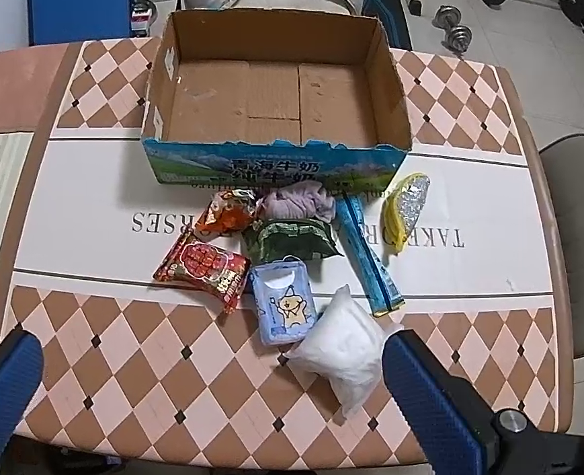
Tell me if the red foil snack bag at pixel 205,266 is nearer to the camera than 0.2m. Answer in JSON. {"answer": false}
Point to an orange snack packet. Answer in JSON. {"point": [225, 213]}
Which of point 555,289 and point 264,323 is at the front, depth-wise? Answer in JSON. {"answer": "point 264,323"}
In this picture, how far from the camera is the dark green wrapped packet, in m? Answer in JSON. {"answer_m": 0.479}
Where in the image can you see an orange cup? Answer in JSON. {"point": null}
